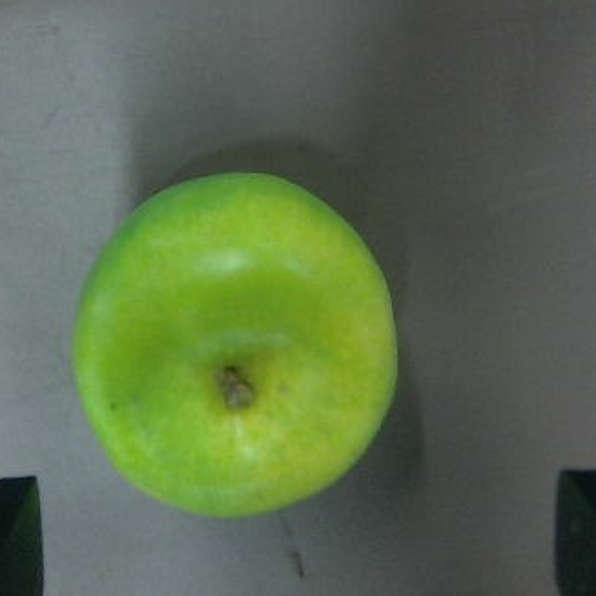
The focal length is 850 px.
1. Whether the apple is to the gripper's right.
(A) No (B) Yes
A
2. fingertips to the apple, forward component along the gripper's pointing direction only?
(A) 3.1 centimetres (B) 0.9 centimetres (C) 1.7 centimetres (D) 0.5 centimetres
A
